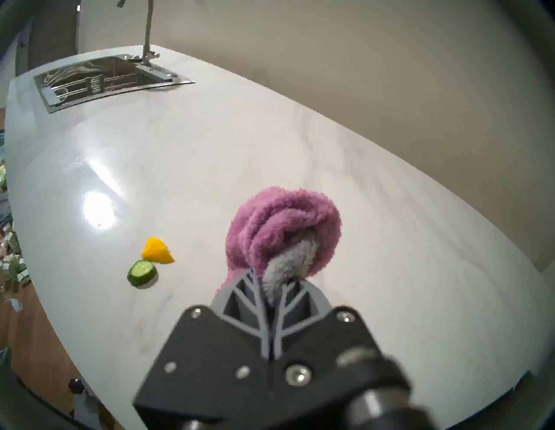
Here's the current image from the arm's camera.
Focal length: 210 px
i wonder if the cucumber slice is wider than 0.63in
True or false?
True.
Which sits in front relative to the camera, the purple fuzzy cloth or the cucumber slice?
The purple fuzzy cloth.
